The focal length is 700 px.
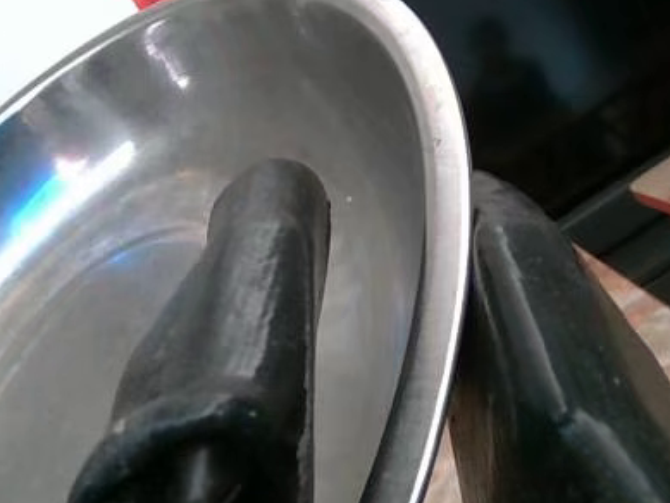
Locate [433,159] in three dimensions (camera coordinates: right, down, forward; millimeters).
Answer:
(12, -11, 82)

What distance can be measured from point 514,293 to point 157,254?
0.128m

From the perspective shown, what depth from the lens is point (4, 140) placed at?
198mm

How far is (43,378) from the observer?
180 mm

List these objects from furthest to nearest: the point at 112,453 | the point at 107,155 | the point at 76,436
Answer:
the point at 107,155, the point at 76,436, the point at 112,453

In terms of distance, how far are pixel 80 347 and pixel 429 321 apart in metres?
0.134

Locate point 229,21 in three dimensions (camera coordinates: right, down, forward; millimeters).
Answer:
(-23, -51, 155)

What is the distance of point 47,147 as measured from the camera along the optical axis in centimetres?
19.8

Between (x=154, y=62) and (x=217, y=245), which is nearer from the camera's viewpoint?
(x=217, y=245)

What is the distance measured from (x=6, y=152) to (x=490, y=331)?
0.176 m

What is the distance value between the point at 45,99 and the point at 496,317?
166 mm

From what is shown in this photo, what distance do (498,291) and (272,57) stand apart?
0.099 metres

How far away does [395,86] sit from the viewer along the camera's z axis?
0.105 metres

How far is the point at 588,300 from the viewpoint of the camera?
0.065 meters

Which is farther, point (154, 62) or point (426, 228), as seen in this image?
point (154, 62)

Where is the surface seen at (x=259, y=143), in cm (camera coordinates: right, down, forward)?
(-1.8, -2.5, 16.1)

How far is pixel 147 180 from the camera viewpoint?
0.627 ft

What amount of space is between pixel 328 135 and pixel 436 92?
49 mm

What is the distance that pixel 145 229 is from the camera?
0.608 ft

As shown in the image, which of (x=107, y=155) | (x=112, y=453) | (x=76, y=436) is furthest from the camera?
(x=107, y=155)

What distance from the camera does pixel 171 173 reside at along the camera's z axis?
7.32 inches

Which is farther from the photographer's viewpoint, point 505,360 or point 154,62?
point 154,62

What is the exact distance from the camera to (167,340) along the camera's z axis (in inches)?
2.48
